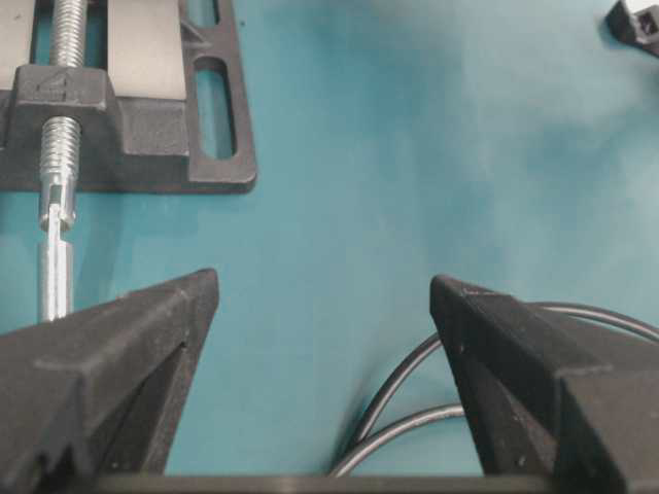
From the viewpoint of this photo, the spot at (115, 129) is 10.4 inches away.
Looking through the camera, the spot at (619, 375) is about 3.6 inches away.
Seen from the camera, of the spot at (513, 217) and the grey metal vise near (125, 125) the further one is the spot at (513, 217).
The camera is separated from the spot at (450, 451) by 10.5 inches.
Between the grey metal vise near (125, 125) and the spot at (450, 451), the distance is 7.6 inches.
